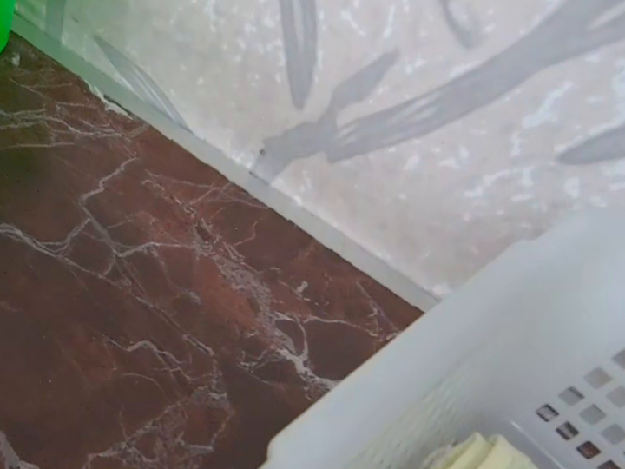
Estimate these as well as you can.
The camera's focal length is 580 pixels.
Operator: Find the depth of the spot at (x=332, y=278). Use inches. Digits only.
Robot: 14.7
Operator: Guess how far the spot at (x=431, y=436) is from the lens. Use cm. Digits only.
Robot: 27.0
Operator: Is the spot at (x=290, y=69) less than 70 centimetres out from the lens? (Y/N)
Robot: Y
